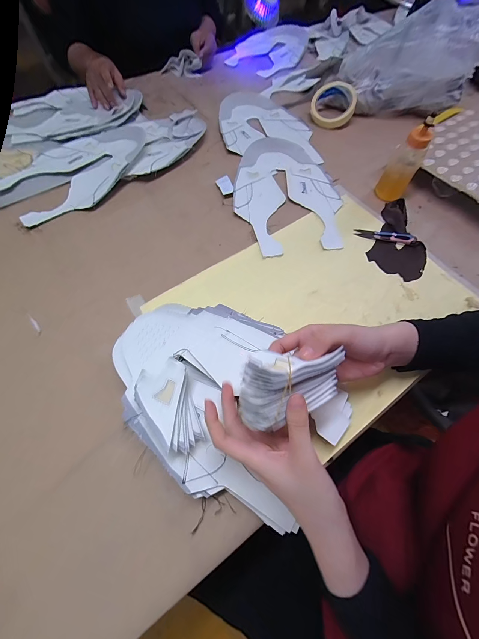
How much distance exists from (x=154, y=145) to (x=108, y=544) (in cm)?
65.8

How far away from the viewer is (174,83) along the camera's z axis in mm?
672

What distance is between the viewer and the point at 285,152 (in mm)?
554

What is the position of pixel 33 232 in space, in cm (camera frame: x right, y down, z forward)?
(-35.0, -14.8, 45.2)

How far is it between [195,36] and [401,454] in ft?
3.350

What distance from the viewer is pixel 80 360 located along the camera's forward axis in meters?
0.359

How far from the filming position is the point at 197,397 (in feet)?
1.033

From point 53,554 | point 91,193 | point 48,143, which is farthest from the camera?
point 48,143

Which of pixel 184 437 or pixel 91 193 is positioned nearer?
pixel 184 437

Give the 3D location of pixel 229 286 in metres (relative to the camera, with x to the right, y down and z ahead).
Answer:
(-0.015, -0.051, 0.408)

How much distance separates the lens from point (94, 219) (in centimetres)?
46.3

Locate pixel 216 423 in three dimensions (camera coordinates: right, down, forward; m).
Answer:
(-0.023, 0.100, 0.258)

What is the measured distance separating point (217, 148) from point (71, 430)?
56.8cm

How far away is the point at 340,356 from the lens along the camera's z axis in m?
0.247

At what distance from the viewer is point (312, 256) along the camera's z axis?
44.7cm

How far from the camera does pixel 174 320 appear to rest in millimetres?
359

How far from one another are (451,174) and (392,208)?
0.125 metres

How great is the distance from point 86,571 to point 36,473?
4.52 inches

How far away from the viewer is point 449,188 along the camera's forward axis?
0.495 metres

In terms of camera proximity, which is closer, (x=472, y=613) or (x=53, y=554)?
(x=472, y=613)

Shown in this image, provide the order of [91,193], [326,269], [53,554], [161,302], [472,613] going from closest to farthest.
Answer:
1. [472,613]
2. [53,554]
3. [161,302]
4. [326,269]
5. [91,193]

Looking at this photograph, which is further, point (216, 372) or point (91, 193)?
point (91, 193)

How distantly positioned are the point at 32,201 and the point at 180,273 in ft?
1.037
